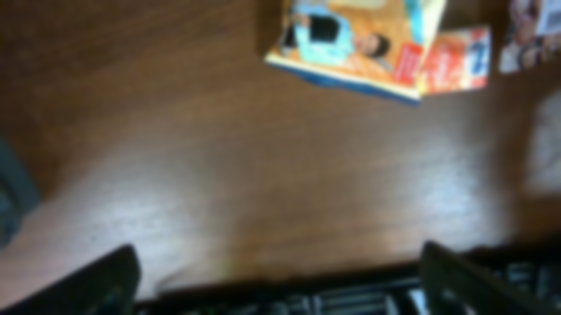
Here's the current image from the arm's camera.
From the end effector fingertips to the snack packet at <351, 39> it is 7.1 inches.
